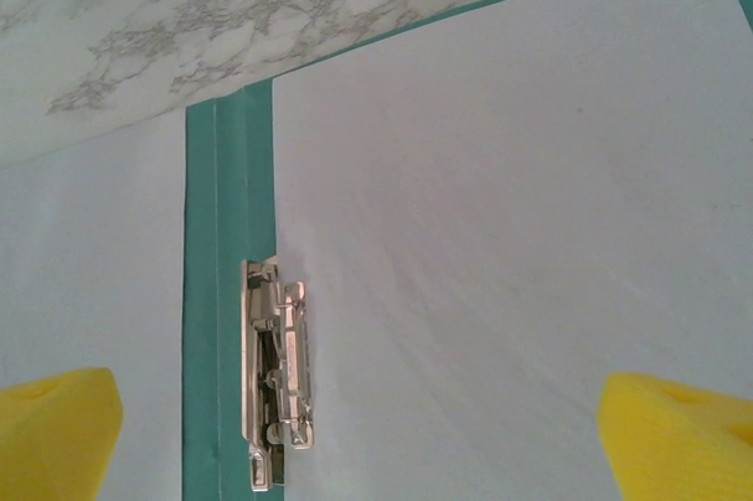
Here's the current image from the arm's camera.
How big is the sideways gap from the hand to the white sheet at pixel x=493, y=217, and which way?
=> 6 cm right
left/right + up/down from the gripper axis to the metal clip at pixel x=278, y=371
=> 4 cm left / 9 cm down
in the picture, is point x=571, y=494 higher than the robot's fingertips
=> No
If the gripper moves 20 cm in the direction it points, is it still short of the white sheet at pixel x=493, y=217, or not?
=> No
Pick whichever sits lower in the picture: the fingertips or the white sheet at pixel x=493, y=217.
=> The fingertips
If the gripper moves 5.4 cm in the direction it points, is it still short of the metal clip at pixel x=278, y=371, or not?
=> Yes
